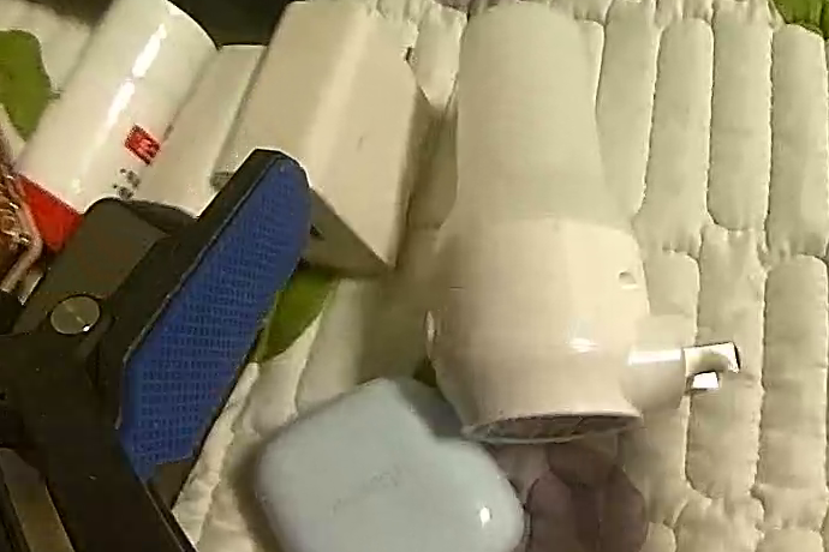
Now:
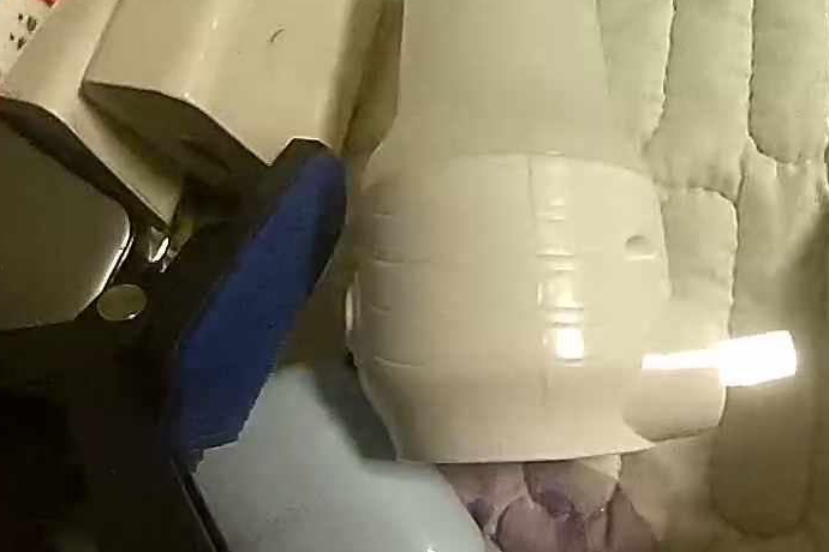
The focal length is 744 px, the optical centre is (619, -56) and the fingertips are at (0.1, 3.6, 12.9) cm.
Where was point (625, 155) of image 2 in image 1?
[618, 223]
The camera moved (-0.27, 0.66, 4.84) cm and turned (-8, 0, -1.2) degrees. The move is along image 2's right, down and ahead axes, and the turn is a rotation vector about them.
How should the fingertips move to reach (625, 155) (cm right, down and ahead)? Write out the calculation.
Match in image 1: (618, 223)
Lens distortion: too large to triangulate
Depth by eye ≈ 9.3 cm
Right of the camera = (x − centre x) × depth ÷ focal length = (625 − 619) × 9.3 ÷ 744 = 0.1 cm
Down from the camera = (y − centre y) × depth ÷ focal length = (155 − (-56)) × 9.3 ÷ 744 = 2.6 cm
Offset = (right, down, depth) − fingertips = (0.1, 2.6, 9.3) − (0.1, 3.6, 12.9) = (0.0, -1.0, -3.6) cm
Is that point where the fingertips would close? no
